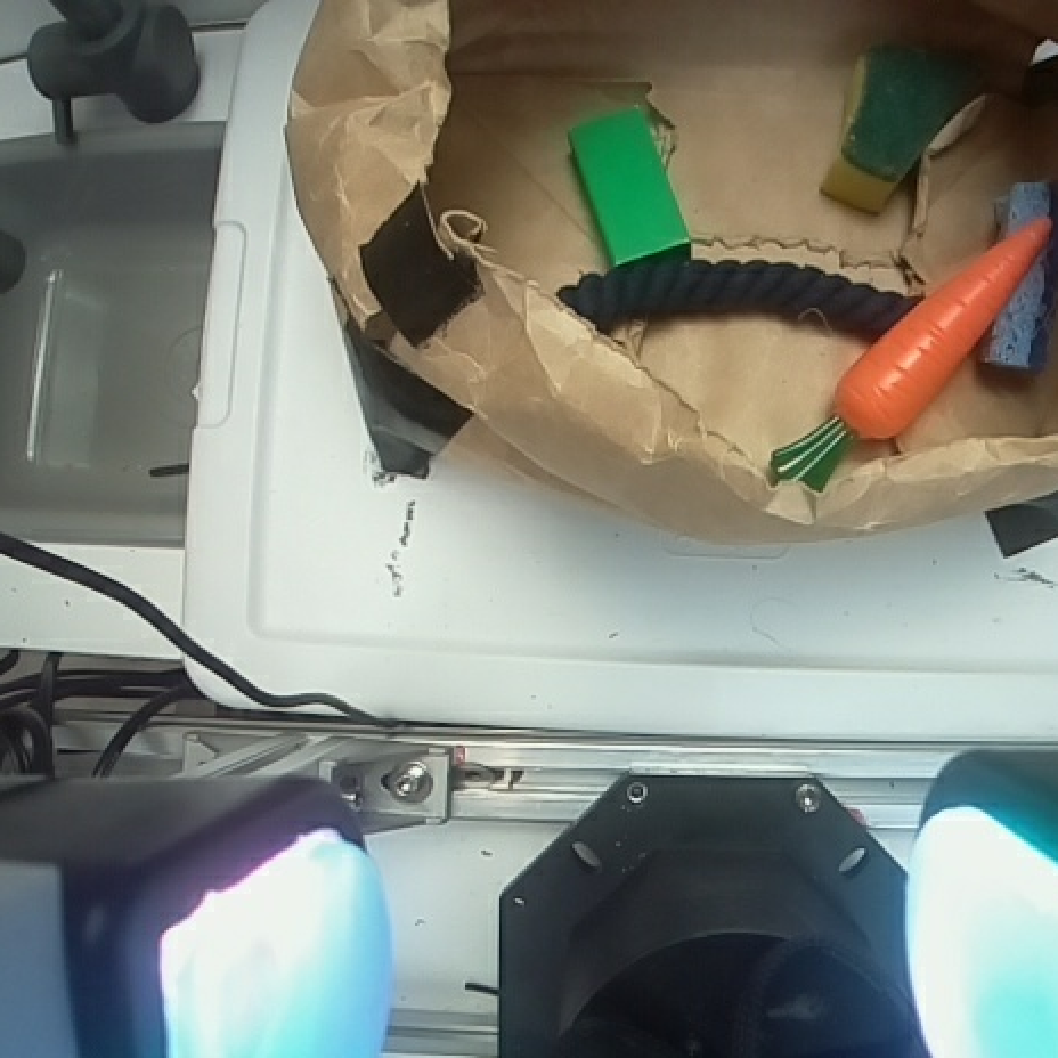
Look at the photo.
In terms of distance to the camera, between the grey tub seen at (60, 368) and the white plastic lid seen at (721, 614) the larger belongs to the grey tub.
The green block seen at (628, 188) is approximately 0.03 meters in width.
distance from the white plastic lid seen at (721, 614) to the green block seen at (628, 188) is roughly 0.16 meters
